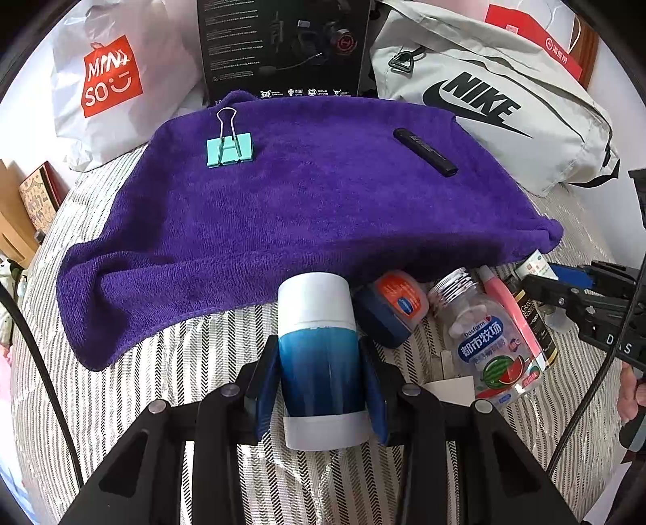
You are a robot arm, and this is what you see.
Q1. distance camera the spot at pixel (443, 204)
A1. 18.2 cm, roughly.

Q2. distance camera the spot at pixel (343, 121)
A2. 22.9 cm, roughly.

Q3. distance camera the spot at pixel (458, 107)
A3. 21.3 cm, roughly.

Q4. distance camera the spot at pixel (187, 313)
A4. 12.5 cm, roughly.

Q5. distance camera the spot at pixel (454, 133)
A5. 21.4 cm, roughly.

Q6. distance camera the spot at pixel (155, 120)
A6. 21.0 cm, roughly.

